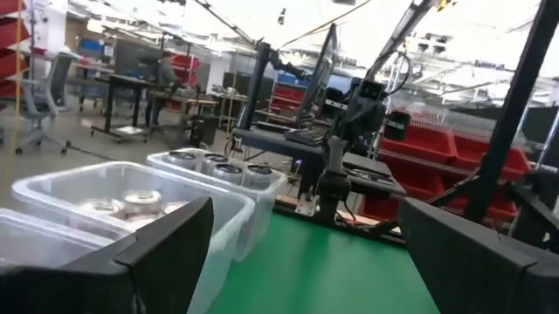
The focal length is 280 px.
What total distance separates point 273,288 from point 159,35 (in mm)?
5966

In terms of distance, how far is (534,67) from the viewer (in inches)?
25.32

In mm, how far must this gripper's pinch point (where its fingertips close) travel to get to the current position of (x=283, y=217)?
693

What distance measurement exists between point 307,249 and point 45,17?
5444mm

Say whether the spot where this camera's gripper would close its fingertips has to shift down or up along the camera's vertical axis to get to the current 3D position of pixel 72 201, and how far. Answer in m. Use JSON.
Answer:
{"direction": "down", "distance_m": 0.038}

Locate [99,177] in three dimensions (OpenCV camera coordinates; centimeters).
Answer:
(-28.0, 2.7, 43.0)

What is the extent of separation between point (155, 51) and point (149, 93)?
2.650 ft

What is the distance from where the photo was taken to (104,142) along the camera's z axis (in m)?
4.145

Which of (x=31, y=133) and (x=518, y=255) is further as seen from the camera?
(x=31, y=133)

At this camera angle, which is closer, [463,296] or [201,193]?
[463,296]

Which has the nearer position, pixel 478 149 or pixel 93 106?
pixel 478 149

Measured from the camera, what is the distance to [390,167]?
8.436ft

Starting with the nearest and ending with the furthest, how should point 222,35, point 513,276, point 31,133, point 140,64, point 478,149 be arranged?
point 513,276, point 478,149, point 31,133, point 140,64, point 222,35

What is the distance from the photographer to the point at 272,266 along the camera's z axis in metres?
0.534

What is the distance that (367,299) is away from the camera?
19.63 inches

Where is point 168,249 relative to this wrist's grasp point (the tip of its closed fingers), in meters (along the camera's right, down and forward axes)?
(-0.039, 0.004, -0.038)

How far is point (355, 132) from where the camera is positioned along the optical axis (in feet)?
2.090

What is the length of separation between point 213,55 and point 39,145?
3.195 m

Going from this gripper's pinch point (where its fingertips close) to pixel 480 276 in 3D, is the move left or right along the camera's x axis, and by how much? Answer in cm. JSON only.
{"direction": "right", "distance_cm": 3.9}

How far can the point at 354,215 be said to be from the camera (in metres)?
0.897

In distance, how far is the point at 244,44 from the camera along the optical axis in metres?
5.337

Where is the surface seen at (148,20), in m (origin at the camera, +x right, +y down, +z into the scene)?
(-2.479, -2.599, 5.227)

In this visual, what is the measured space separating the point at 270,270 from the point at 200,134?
15.901 ft

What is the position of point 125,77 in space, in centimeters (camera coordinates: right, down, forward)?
(-248.8, -131.3, 446.1)

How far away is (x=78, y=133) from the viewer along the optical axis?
426.5 centimetres

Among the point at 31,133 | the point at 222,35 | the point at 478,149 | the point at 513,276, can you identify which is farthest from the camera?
the point at 222,35

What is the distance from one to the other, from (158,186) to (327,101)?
0.364 m
